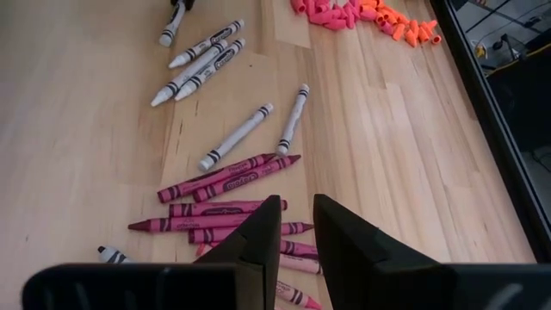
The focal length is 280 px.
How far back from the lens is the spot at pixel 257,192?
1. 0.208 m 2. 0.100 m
1. 0.208 m
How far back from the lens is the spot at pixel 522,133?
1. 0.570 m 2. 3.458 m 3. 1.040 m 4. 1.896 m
4. 1.896 m
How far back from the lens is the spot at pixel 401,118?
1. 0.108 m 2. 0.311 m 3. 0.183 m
2. 0.311 m
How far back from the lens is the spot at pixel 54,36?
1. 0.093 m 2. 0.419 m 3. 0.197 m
3. 0.197 m
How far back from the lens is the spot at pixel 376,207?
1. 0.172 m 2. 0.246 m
2. 0.246 m
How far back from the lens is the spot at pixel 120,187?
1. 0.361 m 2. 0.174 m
2. 0.174 m
